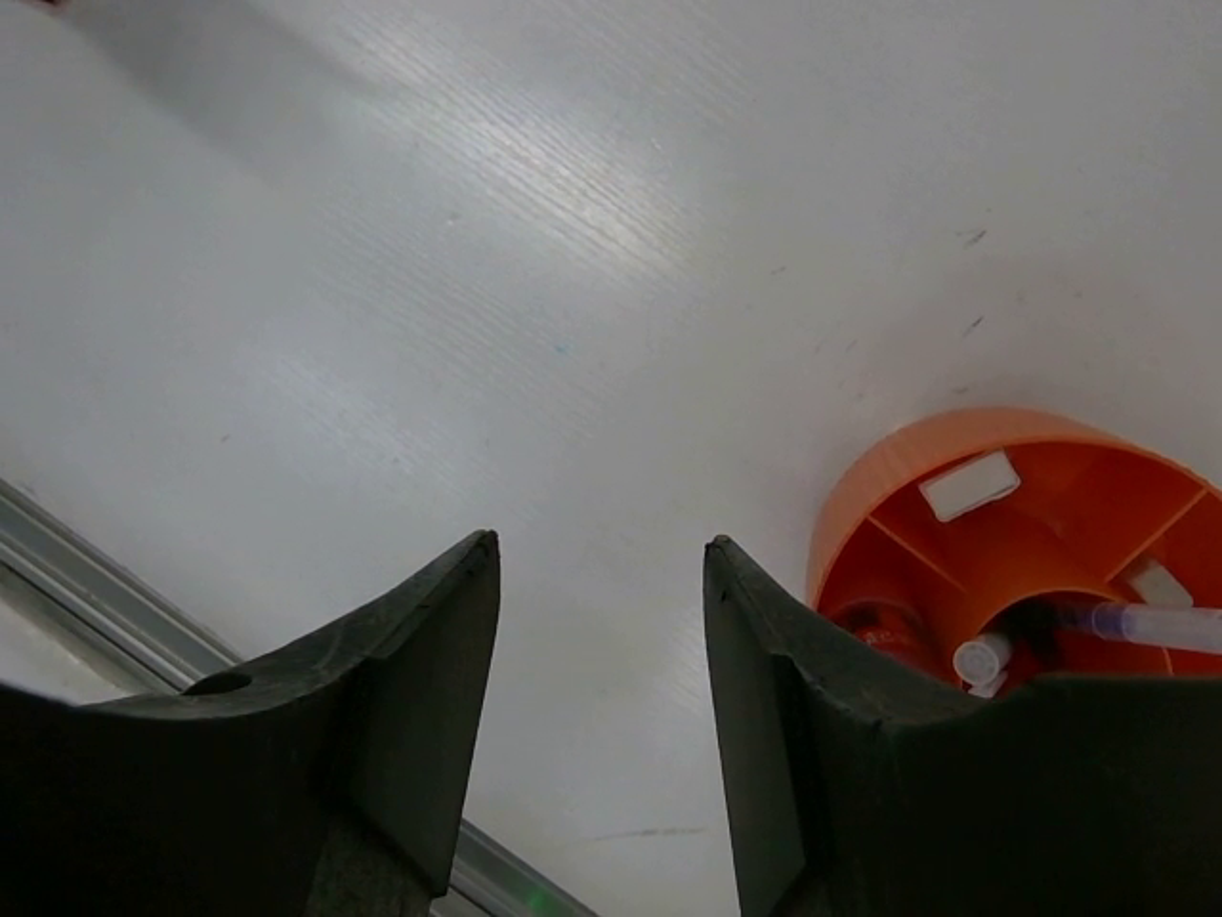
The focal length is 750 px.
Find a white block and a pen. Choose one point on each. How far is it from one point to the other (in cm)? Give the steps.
White block: pixel (969, 486), depth ≈ 25.6 cm
Pen: pixel (1146, 625), depth ≈ 20.3 cm
Difference across the image ≈ 4.4 cm
Depth difference = 25.6 - 20.3 = 5.3 cm
Distance = √(difference across the image² + depth difference²) = √(4.4² + 5.3²) = 6.9 cm
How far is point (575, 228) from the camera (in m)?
0.34
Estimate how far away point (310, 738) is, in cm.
6.4
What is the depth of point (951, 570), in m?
0.26
